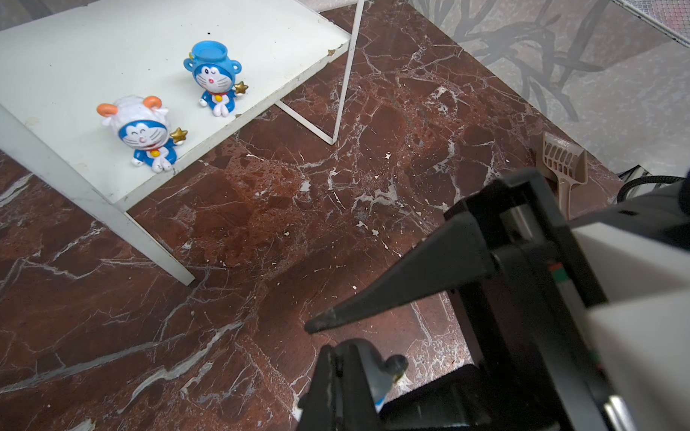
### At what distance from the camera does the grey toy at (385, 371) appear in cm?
That's 10.3 centimetres.

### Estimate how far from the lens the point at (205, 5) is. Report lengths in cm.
Somewhere near 27.1 centimetres.

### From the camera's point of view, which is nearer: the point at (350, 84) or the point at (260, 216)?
That would be the point at (260, 216).

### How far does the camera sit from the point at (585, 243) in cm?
8.3 centimetres or so.

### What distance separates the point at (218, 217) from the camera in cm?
Roughly 34.2 centimetres.

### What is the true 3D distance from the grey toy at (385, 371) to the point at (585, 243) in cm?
Approximately 8.2 centimetres.

